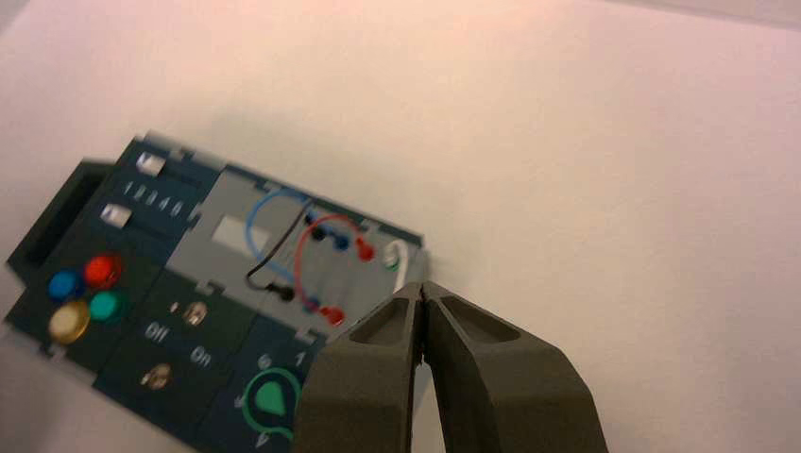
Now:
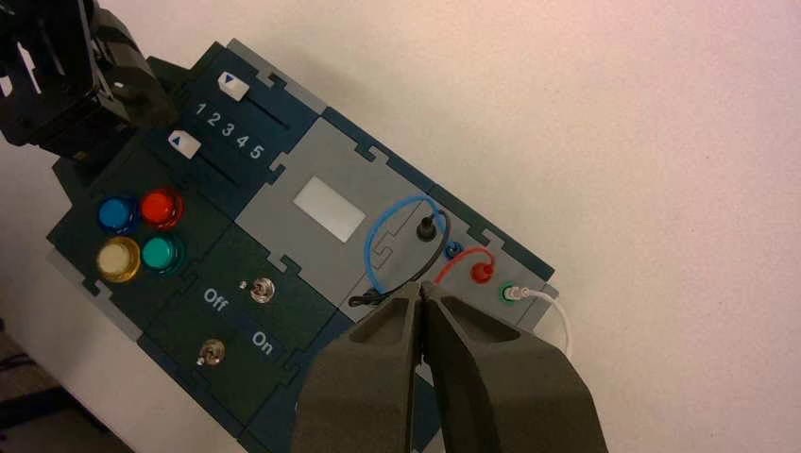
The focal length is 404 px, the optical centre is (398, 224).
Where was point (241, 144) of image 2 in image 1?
[163, 206]
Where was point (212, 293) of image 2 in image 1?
[153, 327]
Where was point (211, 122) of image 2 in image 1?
[136, 198]
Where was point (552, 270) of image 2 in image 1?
[421, 237]
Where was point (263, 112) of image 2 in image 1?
[177, 180]
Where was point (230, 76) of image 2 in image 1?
[147, 155]
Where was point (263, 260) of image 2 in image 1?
[192, 290]
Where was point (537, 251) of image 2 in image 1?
[431, 240]
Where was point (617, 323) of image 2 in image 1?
[508, 280]
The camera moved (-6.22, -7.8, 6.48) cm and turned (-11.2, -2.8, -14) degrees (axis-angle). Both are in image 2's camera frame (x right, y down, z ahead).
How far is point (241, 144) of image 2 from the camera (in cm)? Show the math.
In image 1: (163, 206)
Lens distortion: small
Corrected for the turn = (163, 206) rotated by (11.2, 2.8, 14) degrees = (201, 72)
Parallax in y = 72 - 144 = -72 px
Pixels from centre = 72 - 224 = -152 px
Depth = (focal length * move down - pixels from centre * move ahead) / parallax = (404 * (-7.8) - (-152) * 6.48) / (-72) = (-3151.2 - (-984.96)) / (-72) = -2166.24 / (-72) = 30.1 cm
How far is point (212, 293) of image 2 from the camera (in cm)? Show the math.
In image 1: (153, 327)
Lens distortion: small
Corrected for the turn = (153, 327) rotated by (11.2, 2.8, 14) degrees = (175, 188)
Parallax in y = 188 - 293 = -105 px
Pixels from centre = 188 - 224 = -36 px
Depth = (focal length * move down - pixels from centre * move ahead) / parallax = (404 * (-7.8) - (-36) * 6.48) / (-105) = (-3151.2 - (-233.28)) / (-105) = -2917.92 / (-105) = 27.8 cm
